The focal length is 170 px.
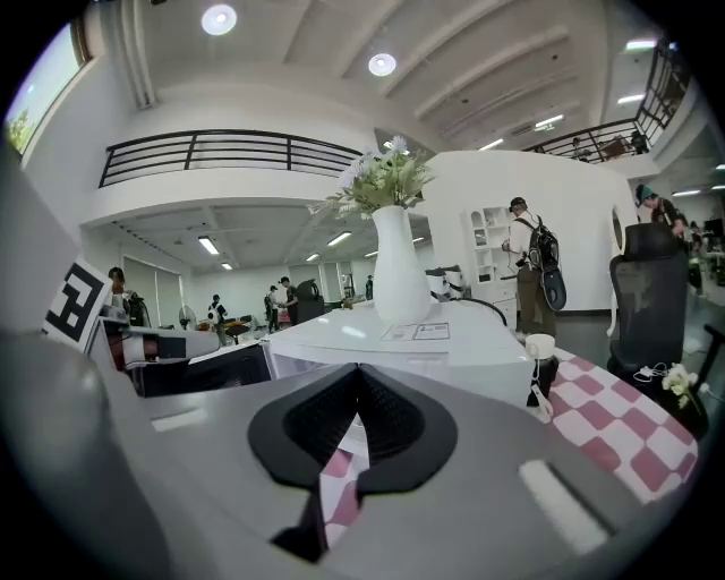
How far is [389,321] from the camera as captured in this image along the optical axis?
0.936 ft

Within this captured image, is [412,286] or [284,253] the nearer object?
[412,286]

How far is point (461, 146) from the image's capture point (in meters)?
3.704

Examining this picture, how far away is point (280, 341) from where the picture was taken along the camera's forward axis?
292 mm

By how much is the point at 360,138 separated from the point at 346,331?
4.083m

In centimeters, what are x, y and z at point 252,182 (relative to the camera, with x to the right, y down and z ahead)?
(-146.5, -136.7, 185.8)

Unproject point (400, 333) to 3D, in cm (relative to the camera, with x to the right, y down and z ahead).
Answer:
(5.6, 7.1, 24.3)

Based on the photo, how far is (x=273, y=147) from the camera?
2.078 meters

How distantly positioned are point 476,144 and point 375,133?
292.6cm

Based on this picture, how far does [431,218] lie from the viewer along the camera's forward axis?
3237mm

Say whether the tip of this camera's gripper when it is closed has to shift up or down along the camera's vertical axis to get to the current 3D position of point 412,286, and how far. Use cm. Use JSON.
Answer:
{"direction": "up", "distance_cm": 5.2}

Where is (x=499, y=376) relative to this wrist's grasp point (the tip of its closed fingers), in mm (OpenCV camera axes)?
(123, 25, 6)

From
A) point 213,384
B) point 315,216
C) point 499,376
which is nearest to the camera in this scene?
point 499,376

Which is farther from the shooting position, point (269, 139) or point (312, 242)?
point (312, 242)

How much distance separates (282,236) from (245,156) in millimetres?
1946

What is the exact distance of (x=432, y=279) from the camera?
8.546ft

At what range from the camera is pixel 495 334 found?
0.169 metres

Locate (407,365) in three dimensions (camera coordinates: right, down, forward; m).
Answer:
(0.052, 0.092, 0.184)

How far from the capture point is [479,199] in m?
2.350

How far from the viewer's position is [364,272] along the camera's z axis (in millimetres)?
5168

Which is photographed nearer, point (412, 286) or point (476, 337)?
point (476, 337)

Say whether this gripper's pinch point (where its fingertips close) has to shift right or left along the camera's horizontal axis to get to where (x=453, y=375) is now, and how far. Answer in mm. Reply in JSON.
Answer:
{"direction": "right", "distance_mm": 89}

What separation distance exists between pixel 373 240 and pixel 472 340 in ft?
16.031

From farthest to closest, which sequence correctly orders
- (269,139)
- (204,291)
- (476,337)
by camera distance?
(204,291)
(269,139)
(476,337)

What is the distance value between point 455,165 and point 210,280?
22.250 feet

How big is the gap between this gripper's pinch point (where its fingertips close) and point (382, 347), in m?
0.110

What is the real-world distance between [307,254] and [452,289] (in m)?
3.855
